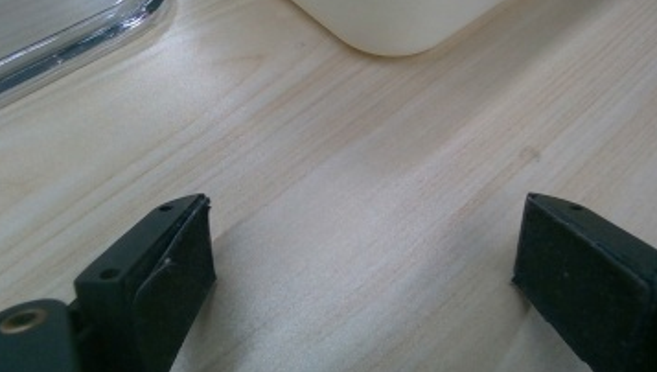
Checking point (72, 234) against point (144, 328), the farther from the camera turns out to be point (72, 234).
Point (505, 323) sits 99 mm from the camera.
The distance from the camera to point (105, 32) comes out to 142 mm.
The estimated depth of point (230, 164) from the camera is 120 mm.
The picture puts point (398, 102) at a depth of 133 mm.
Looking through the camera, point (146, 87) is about 134 mm away.
